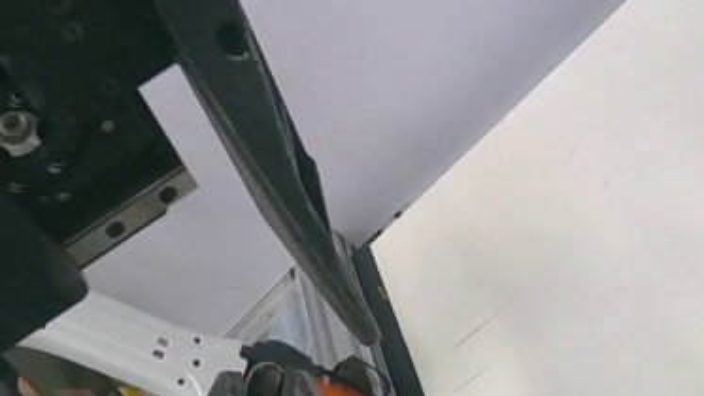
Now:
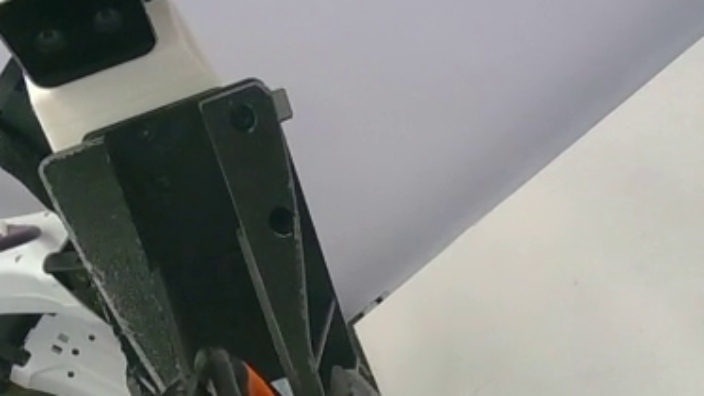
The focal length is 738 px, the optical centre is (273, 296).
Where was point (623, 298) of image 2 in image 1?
[660, 198]
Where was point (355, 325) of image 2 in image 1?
[372, 244]
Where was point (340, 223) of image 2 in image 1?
[350, 134]
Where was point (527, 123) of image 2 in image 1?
[554, 0]
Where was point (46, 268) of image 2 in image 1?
out of view
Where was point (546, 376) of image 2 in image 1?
[571, 292]
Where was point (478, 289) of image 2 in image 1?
[499, 197]
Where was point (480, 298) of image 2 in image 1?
[501, 207]
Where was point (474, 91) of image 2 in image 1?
out of view
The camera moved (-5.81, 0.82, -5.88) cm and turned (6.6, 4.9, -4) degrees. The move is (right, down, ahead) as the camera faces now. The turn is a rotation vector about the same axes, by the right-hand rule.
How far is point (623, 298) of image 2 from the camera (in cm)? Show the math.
In image 1: (660, 198)
Lens distortion: small
Corrected for the turn = (660, 198) rotated by (-6.6, -4.9, 4) degrees = (583, 309)
Disparity in x = 583 - 623 = -40 px
Pixels from centre = 583 - 273 = 310 px
Depth = (focal length · move right - pixels from centre · move ahead) / disparity = (738 · (-5.81) - 310 · (-5.88)) / (-40) = (-4287.78 - (-1822.8)) / (-40) = -2464.98 / (-40) = 61.6 cm
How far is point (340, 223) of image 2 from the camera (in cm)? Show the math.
In image 1: (350, 134)
Lens distortion: small
Corrected for the turn = (350, 134) rotated by (-6.6, -4.9, 4) degrees = (294, 225)
Disparity in x = 294 - 340 = -46 px
Pixels from centre = 294 - 273 = 21 px
Depth = (focal length · move right - pixels from centre · move ahead) / disparity = (738 · (-5.81) - 21 · (-5.88)) / (-46) = (-4287.78 - (-123.48)) / (-46) = -4164.3 / (-46) = 90.5 cm
